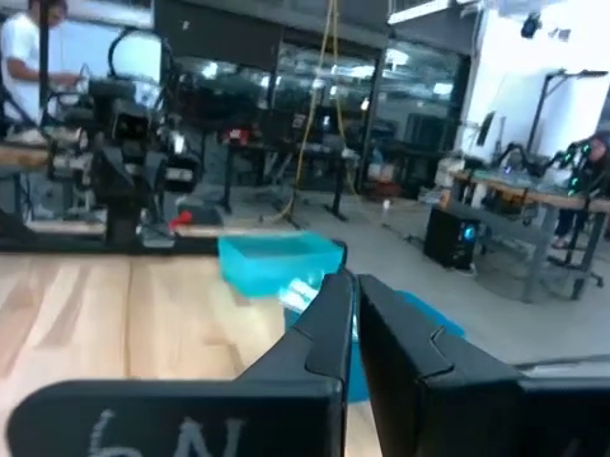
viewer distance to the surface at <310, 57>: 4.69 meters.
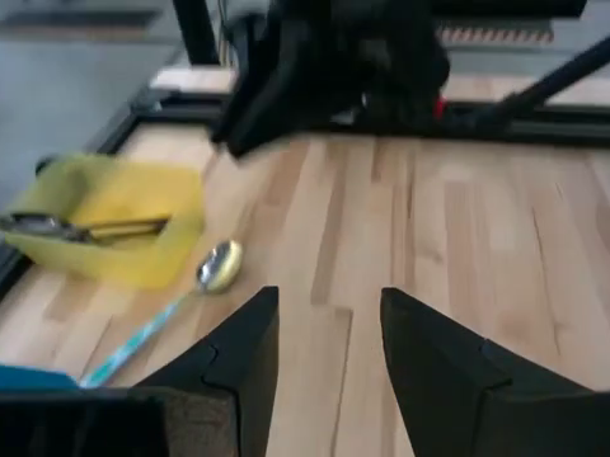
viewer distance to the surface at <178, 161>: 0.56 meters.
